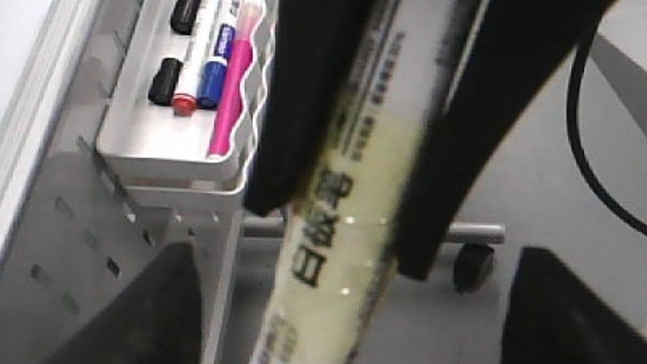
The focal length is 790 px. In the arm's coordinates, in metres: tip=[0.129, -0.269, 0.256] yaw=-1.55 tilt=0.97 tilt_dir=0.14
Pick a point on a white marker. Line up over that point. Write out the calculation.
White marker: at (354, 189)
Spot straight below the gripper: (358, 318)
Error right in the image ~ 0.000 m
Error up in the image ~ 0.015 m
Image right, in the arm's axes = (cos(yaw), sin(yaw)) = (cos(-1.55), sin(-1.55)) = (0.021, -1.000)
Image up, in the arm's axes = (-sin(yaw), cos(yaw)) = (1.000, 0.021)
Move = error right * image right + error up * image up = 0.000 * (0.021, -1.000) + 0.015 * (1.000, 0.021) = (0.015, 0.000) m
New position = tip + move = (0.129, -0.269) + (0.015, 0.000) = (0.144, -0.269) m
Distance to move = sqrt(0.015**2 + 0.000**2) = 0.015 m
Already lined up (within 0.02 m)? 0.015 < 0.02, so yes
